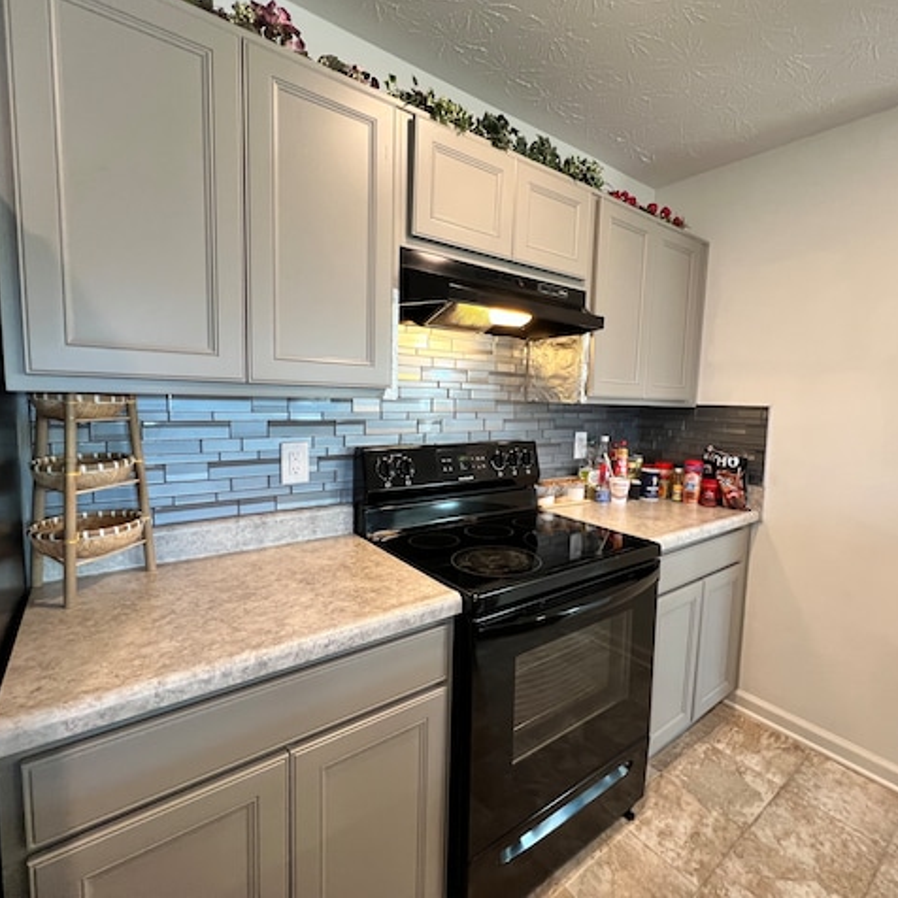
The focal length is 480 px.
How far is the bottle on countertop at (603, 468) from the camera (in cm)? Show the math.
Edges: (603, 435), (603, 502)
Physical size ≈ 32.2 cm
Size in the image = 502 - 435 = 67 px
Distance from the camera = focal length * physical size / size in the image = 480 * 32.2 / 67 = 230.7 cm
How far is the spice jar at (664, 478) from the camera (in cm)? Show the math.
Edges: (664, 461), (667, 499)
Physical size ≈ 19.4 cm
Size in the image = sqrt((667 - 664)^2 + (499 - 461)^2) = 38 px
Distance from the camera = focal length * physical size / size in the image = 480 * 19.4 / 38 = 245.1 cm
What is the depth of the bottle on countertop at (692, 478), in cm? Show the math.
Edges: (694, 458), (690, 503)
Physical size ≈ 21.8 cm
Size in the image = sqrt((694 - 690)^2 + (503 - 458)^2) = 45 px
Distance from the camera = focal length * physical size / size in the image = 480 * 21.8 / 45 = 232.5 cm
